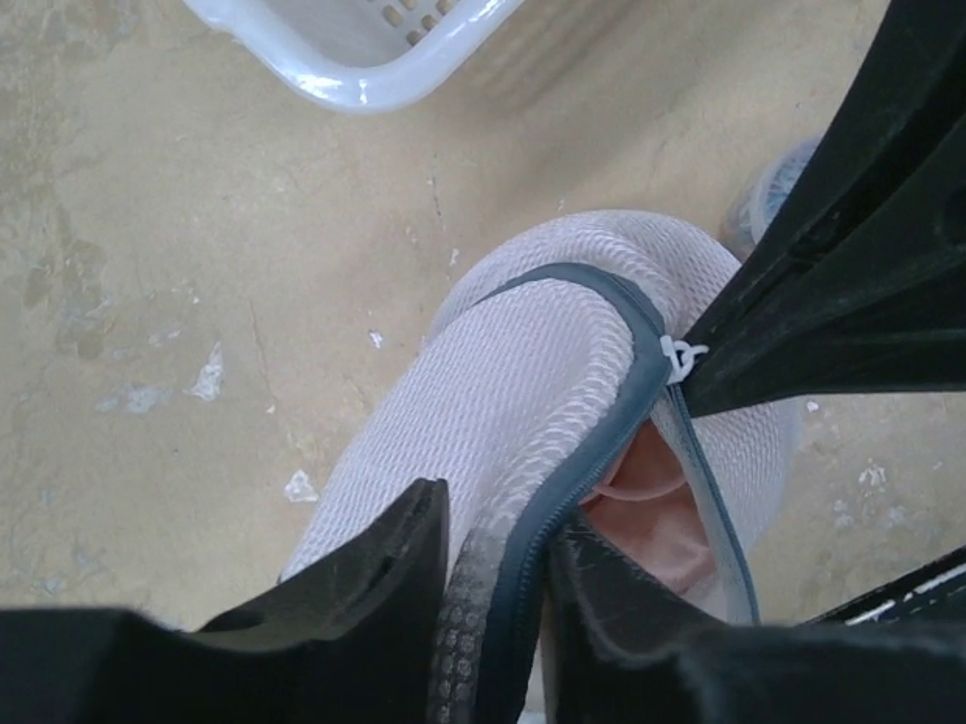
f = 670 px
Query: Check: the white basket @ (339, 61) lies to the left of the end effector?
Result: yes
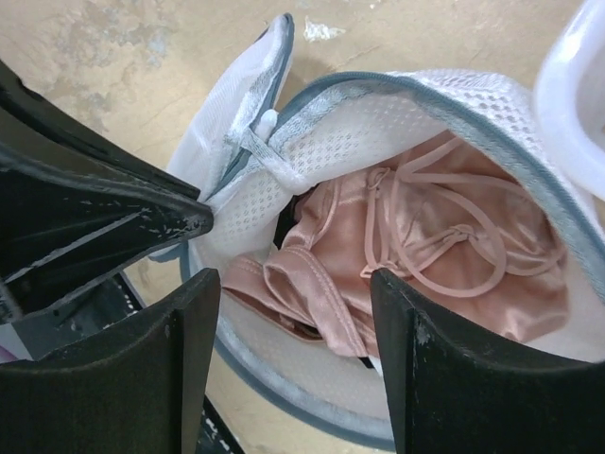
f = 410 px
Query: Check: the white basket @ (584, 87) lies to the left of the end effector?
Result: no
